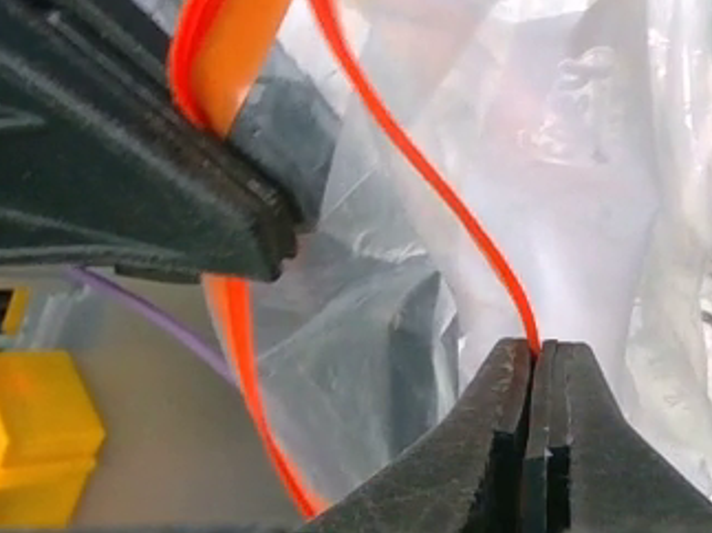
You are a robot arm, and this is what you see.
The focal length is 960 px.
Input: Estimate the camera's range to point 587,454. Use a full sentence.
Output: Point 587,454 has a depth from the camera of 9.3 centimetres.
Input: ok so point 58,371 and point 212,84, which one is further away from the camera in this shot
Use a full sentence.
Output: Depth comparison of point 58,371 and point 212,84: the farther is point 58,371.
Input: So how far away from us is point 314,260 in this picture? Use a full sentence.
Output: Seen from the camera, point 314,260 lies at a depth of 15.3 centimetres.
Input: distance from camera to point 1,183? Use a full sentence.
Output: The estimated depth of point 1,183 from the camera is 15.9 centimetres.
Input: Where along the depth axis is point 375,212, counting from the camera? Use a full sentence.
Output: Point 375,212 sits 14.8 centimetres from the camera.
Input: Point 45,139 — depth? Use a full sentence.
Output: The range from the camera to point 45,139 is 14.3 centimetres.
